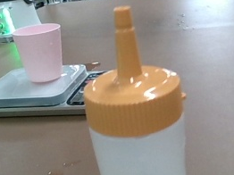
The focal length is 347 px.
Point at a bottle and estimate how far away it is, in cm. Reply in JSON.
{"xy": [141, 166], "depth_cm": 17.7}
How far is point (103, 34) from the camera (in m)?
1.007
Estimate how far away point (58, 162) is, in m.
0.411
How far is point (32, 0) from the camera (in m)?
1.099
